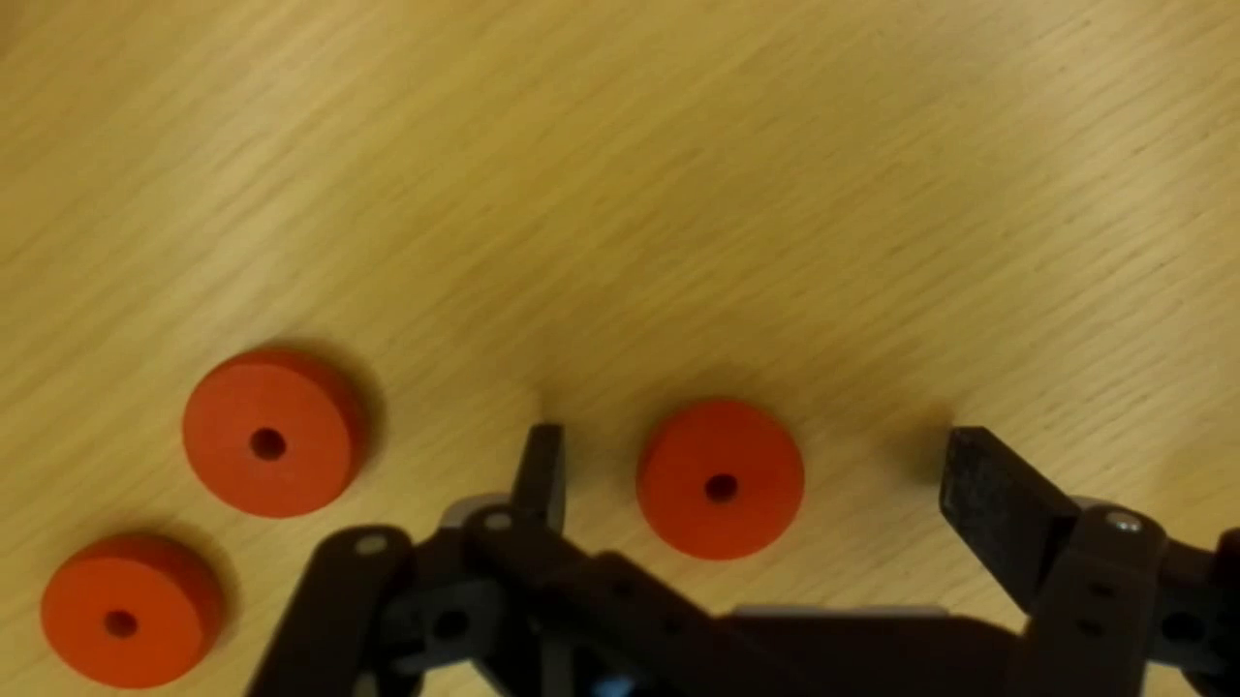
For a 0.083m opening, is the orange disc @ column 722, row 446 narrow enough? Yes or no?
yes
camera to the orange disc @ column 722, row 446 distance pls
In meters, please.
0.152m
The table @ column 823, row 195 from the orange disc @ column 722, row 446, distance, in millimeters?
57mm
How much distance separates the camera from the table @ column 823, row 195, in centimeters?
14.8cm
